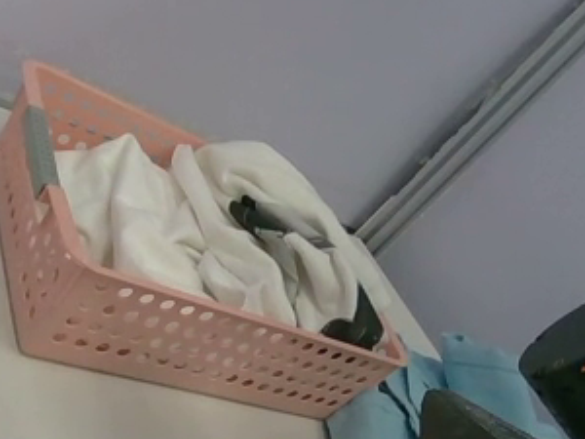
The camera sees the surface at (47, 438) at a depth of 38.6 centimeters.
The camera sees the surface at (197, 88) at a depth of 74.5 centimeters.
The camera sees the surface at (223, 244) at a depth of 52.4 centimeters.
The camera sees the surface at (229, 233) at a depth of 52.9 centimeters.
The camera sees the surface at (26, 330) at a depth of 42.0 centimeters.
